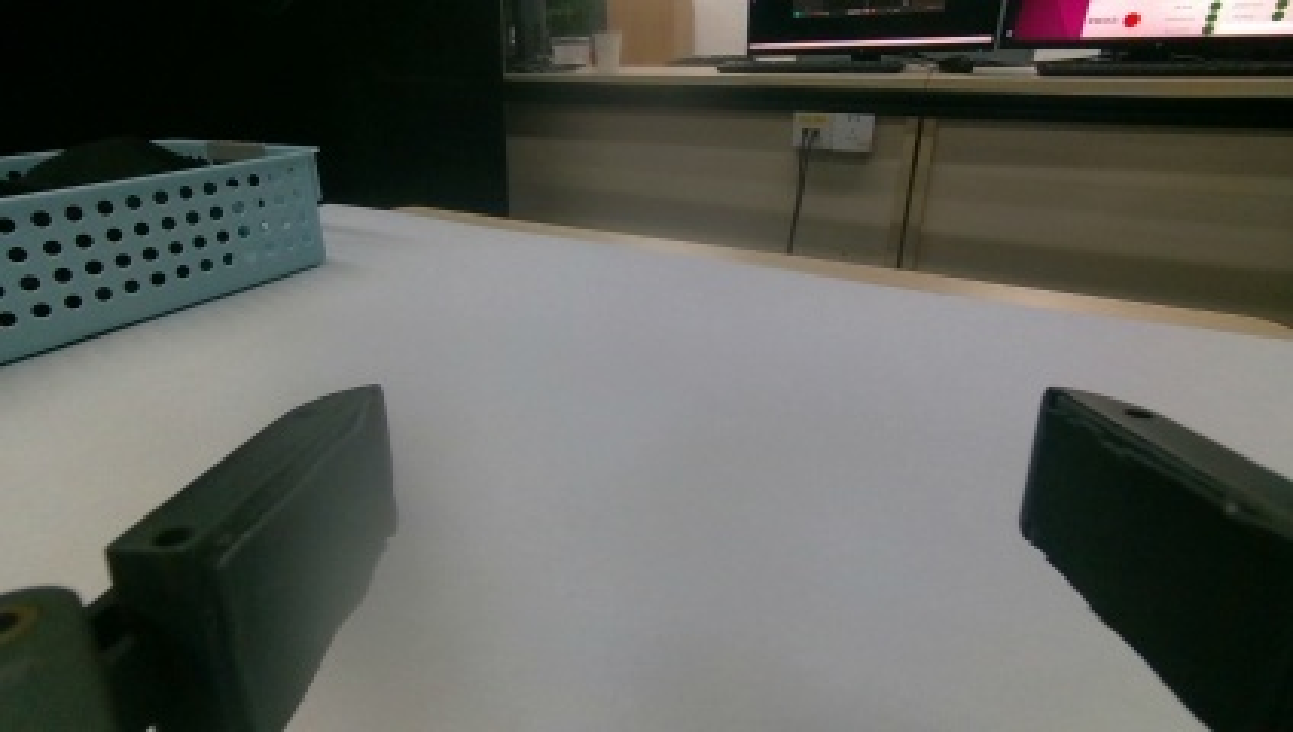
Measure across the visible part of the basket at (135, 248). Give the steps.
Actual span ≈ 8.0 cm
Edge pixels: (134, 178), (174, 309)
Apparent span = √((174 - 134)² + (309 - 178)²) = 137 px
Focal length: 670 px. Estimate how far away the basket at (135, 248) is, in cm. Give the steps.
Depth = focal length × actual span / apparent span = 670 × 8.0 / 137 = 39.1 cm
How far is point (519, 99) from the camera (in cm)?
169.0
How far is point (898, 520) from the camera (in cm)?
23.0
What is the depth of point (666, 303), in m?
0.419
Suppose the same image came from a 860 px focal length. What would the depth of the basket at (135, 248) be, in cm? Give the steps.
Depth = focal length × actual span / apparent span = 860 × 8.0 / 137 = 50.2 cm
